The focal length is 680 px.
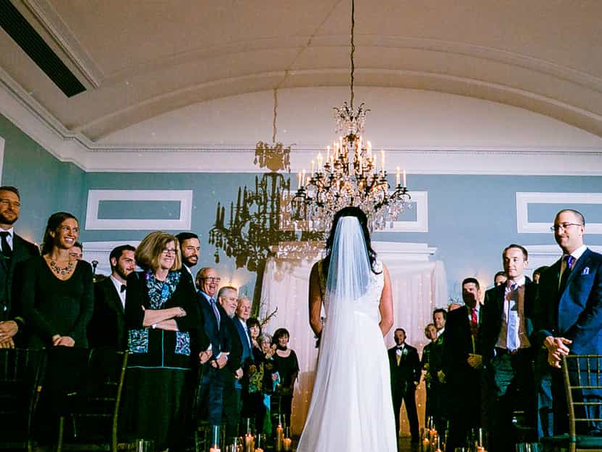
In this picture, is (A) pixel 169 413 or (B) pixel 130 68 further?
(B) pixel 130 68

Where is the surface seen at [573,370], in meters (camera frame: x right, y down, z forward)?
(1.29, 0.68, 3.10)

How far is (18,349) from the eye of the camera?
3.00 m

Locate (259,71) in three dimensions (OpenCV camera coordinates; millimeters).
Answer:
(-561, -2163, 10106)

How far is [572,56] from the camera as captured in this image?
8639mm

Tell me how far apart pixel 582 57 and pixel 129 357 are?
7356mm

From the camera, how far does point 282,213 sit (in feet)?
34.0

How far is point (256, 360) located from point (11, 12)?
4662 mm

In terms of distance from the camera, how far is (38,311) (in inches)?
141

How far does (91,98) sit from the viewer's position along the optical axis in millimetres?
9975

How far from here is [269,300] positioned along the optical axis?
10.0 m

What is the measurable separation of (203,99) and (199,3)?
2.46 meters

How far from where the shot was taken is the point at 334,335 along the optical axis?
2.58 meters

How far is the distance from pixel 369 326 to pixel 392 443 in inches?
17.6

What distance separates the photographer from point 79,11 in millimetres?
8188

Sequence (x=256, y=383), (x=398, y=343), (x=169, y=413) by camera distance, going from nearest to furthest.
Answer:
(x=169, y=413)
(x=256, y=383)
(x=398, y=343)

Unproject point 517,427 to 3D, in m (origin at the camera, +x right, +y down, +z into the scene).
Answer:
(1.24, 1.15, 3.74)

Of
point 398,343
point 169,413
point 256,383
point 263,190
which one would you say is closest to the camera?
point 169,413

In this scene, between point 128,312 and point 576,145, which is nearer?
point 128,312

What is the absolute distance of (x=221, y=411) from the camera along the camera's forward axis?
498 cm

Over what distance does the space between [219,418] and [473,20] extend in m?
5.90

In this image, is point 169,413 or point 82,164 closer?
point 169,413

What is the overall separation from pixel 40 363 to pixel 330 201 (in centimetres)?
597
